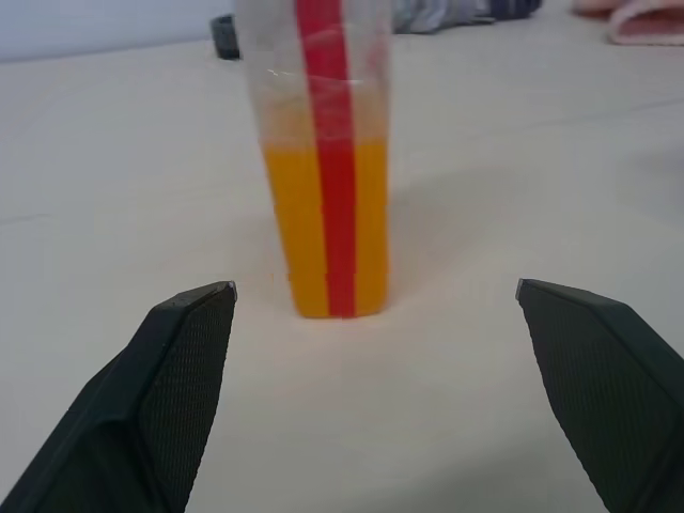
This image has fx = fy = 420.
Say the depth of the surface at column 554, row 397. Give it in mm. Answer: Looks like 88 mm.
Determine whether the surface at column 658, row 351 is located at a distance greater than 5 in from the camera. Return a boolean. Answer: False
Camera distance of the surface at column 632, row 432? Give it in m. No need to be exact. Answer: Estimated at 0.06 m.
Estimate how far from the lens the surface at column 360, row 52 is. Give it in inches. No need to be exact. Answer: I'd say 5 in.
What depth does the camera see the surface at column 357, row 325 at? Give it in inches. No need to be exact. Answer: Looks like 7 in.
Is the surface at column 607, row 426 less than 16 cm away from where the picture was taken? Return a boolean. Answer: True
